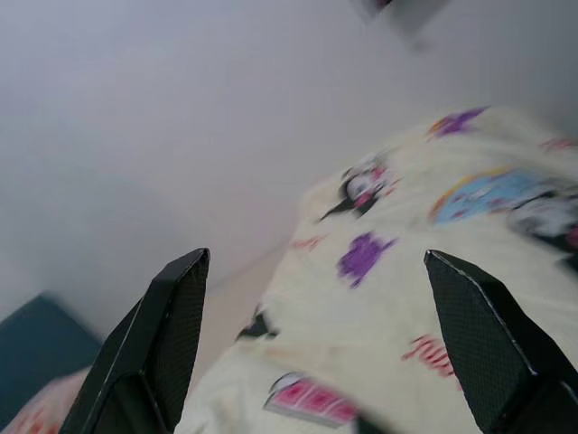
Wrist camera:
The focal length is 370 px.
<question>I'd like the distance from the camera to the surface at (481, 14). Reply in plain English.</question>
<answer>The distance between the lens and the surface at (481, 14) is 78.4 cm.</answer>
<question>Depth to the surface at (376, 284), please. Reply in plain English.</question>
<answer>The range from the camera to the surface at (376, 284) is 49.5 cm.</answer>
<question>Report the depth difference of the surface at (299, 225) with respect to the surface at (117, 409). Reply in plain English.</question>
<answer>The distance from the camera to the surface at (299, 225) exceeds that to the surface at (117, 409) by 99.6 cm.</answer>
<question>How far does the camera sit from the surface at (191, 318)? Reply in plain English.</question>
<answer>By my estimate, the surface at (191, 318) is 9.3 cm from the camera.</answer>
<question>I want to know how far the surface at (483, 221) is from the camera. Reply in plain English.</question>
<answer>The camera sees the surface at (483, 221) at a depth of 46.0 cm.</answer>
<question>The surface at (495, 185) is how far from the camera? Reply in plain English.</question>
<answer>The surface at (495, 185) sits 52.5 cm from the camera.</answer>
